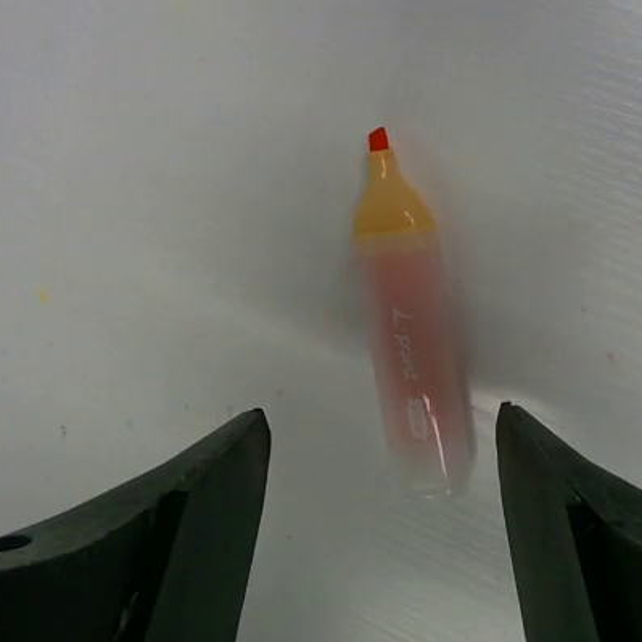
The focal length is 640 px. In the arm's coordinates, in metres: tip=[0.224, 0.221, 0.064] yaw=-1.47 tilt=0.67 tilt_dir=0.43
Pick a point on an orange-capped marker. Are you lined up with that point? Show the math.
Orange-capped marker: at (420, 375)
Going straight down, the gripper lands at: (411, 383)
Offset right in the image ~ 0.002 m
Offset up in the image ~ 0.002 m
Image right, in the arm's axes = (cos(yaw), sin(yaw)) = (cos(-1.47), sin(-1.47)) = (0.101, -0.995)
Image up, in the arm's axes = (-sin(yaw), cos(yaw)) = (0.995, 0.101)
Move = offset right * image right + offset up * image up = 0.002 * (0.101, -0.995) + 0.002 * (0.995, 0.101) = (0.002, -0.002) m
Goal = tip + move = (0.224, 0.221) + (0.002, -0.002) = (0.226, 0.219) m
Length of the move = sqrt(0.002**2 + (-0.002)**2) = 0.003 m
Lined up (within 0.02 m)? 0.003 < 0.02, so yes
